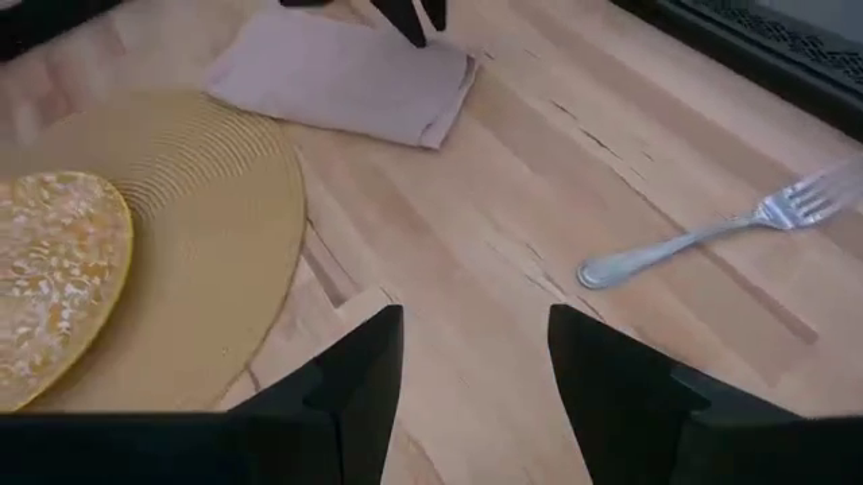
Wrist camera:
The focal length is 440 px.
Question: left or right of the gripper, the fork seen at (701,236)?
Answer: right

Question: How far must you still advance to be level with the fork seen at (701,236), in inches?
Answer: 6.8in

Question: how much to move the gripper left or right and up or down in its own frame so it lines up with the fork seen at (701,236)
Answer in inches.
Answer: 6.5in right, 1.5in down

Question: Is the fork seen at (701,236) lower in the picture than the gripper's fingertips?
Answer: no

